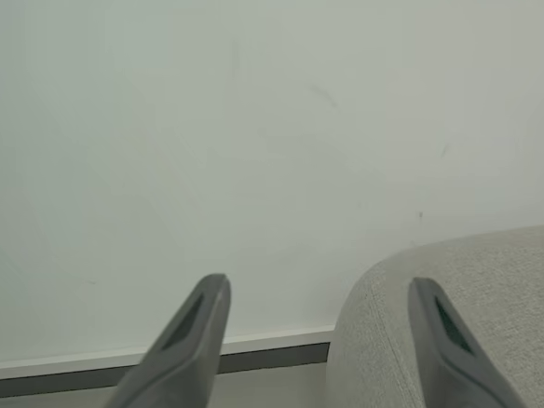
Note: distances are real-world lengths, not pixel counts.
Prompt: How far is the spot at pixel [388, 137] to the spot at pixel [333, 175]? No need to be exact. Use a full sentence.
Response: The distance from the spot at pixel [388, 137] to the spot at pixel [333, 175] is 0.09 metres.

Prompt: How far is the spot at pixel [262, 20] to the spot at pixel [281, 174]? No need to be exact. Use a full sentence.
Response: The distance from the spot at pixel [262, 20] to the spot at pixel [281, 174] is 0.18 metres.

Prompt: How far is the spot at pixel [538, 261] to the spot at pixel [530, 67]? No need to be exact. Use a full sentence.
Response: The distance from the spot at pixel [538, 261] to the spot at pixel [530, 67] is 0.34 metres.

Prompt: I'd like to know which is nearer the camera: the spot at pixel [388, 137] or the spot at pixel [538, 261]. Use a full sentence.
Response: Between the spot at pixel [388, 137] and the spot at pixel [538, 261], the one more in the foreground is the spot at pixel [538, 261].

Prompt: For this image, determine the depth of the spot at pixel [333, 175]. No need to be exact. Use a full sentence.
Response: The scene depth at the spot at pixel [333, 175] is 0.61 metres.

Prompt: How far back from the lens is the spot at pixel [262, 20]? No need to be exact. Use a full sentence.
Response: Measured from the camera, the spot at pixel [262, 20] is 0.54 metres away.

